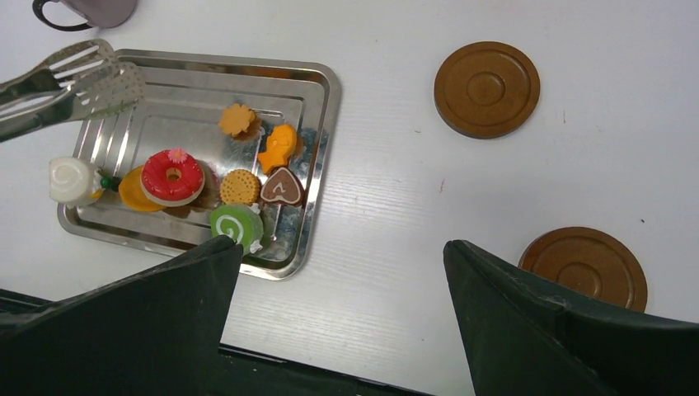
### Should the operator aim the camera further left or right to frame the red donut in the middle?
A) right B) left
B)

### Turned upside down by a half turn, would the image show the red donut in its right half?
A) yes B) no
A)

